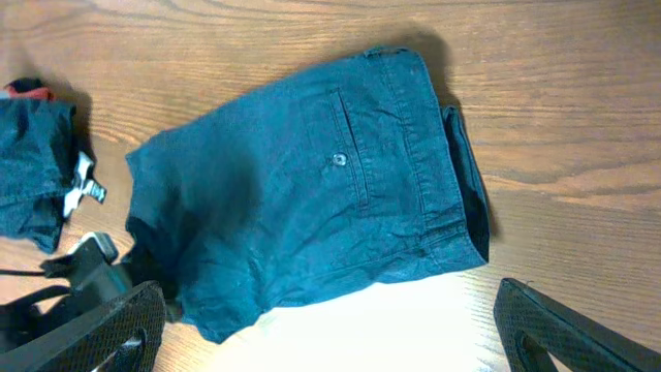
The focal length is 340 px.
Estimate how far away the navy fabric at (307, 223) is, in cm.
41.1
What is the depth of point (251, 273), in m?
0.42
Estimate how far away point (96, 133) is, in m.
0.61
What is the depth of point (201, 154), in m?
0.47
